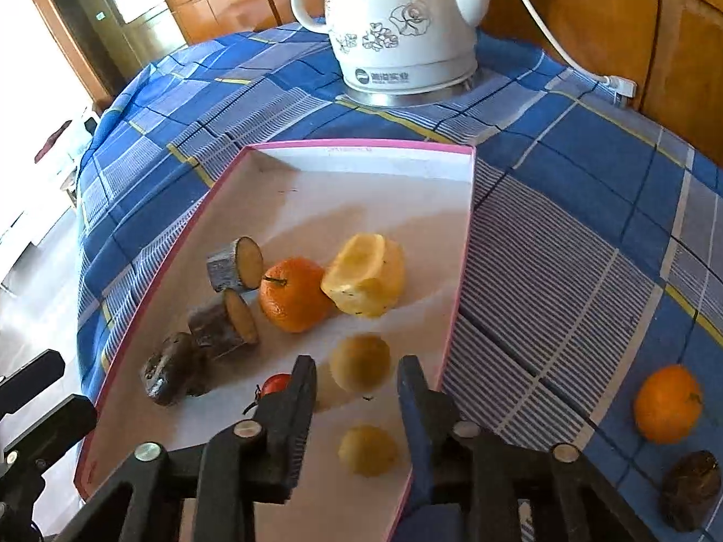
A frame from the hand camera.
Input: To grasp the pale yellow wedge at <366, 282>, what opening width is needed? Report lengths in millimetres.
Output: 40
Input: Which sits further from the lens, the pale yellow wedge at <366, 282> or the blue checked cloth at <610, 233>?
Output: blue checked cloth
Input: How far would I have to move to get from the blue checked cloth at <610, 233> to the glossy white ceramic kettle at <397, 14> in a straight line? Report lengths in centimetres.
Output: 23.9
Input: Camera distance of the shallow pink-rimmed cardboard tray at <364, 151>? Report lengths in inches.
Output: 9.1
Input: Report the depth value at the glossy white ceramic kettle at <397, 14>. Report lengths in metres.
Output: 0.220
